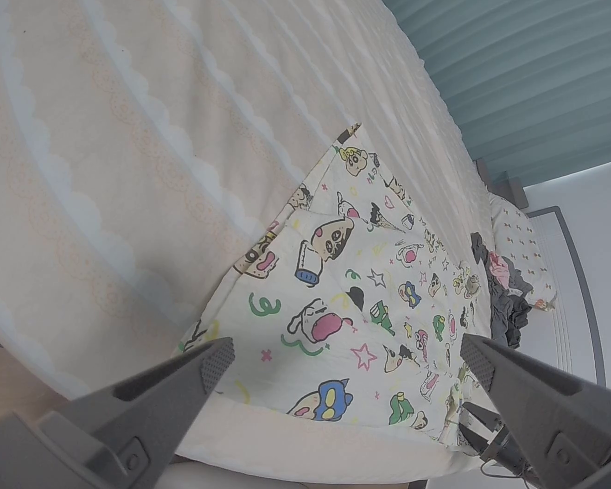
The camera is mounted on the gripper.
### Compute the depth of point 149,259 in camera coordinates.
13.2 cm

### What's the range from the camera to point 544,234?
103.8 cm

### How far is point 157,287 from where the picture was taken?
13.2 cm

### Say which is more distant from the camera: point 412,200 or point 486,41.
point 486,41

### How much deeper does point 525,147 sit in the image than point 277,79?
93.4 cm

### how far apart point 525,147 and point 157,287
203.0 cm

